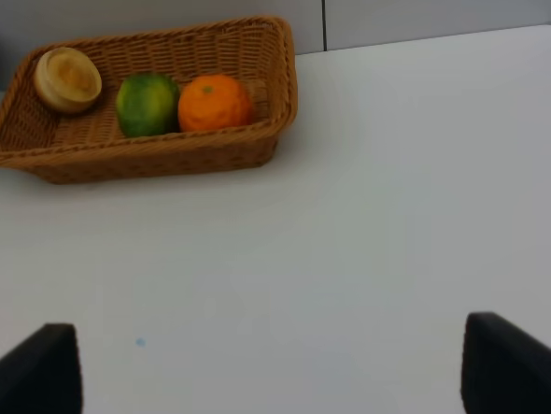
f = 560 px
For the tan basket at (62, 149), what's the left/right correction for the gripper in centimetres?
Roughly 17.4 cm left.
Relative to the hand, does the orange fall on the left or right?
Pretty sure it's left.
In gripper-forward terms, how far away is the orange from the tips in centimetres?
It's 42.2 cm.
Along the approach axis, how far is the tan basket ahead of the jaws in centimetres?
39.5 cm forward.
